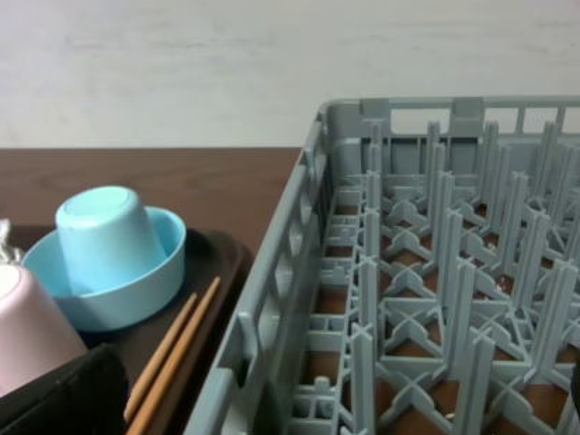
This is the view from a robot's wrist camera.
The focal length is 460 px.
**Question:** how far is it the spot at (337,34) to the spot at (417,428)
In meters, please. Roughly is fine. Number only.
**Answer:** 0.43

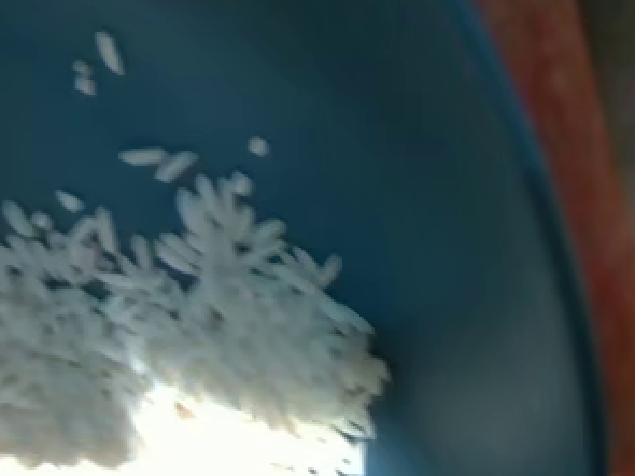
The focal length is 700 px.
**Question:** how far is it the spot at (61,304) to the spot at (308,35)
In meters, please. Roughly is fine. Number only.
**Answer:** 0.05

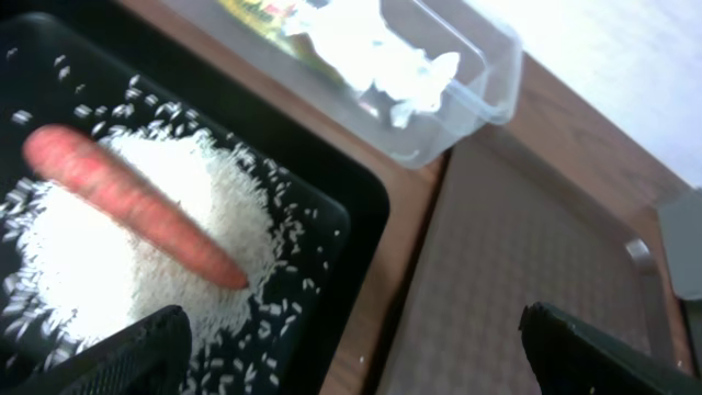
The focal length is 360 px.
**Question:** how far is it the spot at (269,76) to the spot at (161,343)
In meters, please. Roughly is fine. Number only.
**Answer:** 0.24

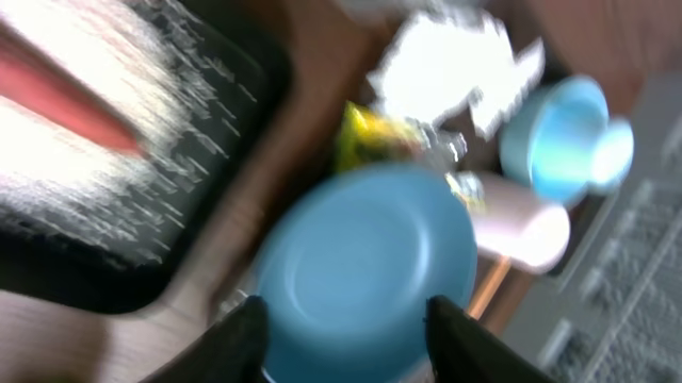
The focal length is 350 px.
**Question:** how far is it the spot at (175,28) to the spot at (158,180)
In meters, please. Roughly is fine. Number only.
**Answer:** 0.09

